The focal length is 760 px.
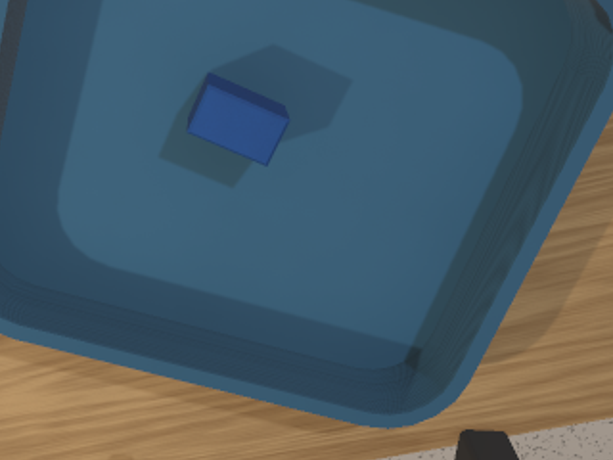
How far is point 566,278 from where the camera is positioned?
0.34 meters

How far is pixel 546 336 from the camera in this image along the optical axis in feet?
1.15

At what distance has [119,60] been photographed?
0.900 ft

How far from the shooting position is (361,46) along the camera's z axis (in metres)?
0.28

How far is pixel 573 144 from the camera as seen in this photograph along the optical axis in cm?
27.6
